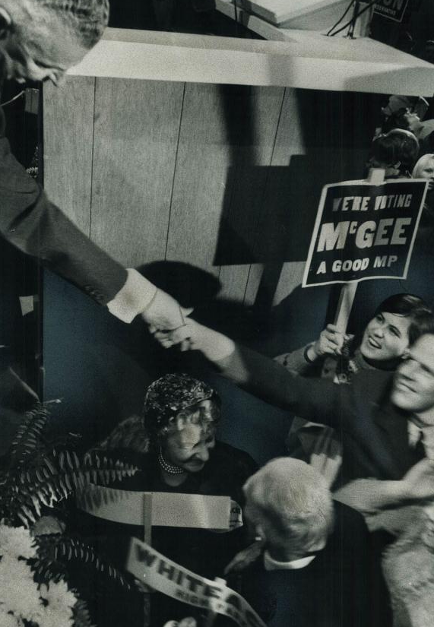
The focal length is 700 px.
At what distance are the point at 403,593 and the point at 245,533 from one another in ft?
2.03

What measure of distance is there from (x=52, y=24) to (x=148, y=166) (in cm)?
47

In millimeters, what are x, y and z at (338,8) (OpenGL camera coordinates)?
(370, 927, -2095)

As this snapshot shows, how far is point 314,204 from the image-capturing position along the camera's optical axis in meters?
2.24

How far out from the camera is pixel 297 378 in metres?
2.41

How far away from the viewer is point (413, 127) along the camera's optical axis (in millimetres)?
2262

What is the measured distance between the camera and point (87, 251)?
2113 millimetres

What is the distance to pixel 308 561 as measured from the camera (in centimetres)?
251

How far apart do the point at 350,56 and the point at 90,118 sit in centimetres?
80

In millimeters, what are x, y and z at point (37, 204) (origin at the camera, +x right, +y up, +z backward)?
(-526, 318, -2023)

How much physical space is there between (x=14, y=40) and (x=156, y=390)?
1139 mm

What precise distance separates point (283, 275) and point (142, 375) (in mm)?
564

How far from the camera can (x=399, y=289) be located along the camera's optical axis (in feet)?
7.91

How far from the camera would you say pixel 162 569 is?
241 centimetres

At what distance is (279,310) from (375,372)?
1.35 feet

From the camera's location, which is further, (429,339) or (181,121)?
(429,339)

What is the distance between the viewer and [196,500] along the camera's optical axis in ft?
7.81

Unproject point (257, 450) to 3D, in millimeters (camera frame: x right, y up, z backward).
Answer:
(138, -469, -2436)

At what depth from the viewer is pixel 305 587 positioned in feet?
8.27
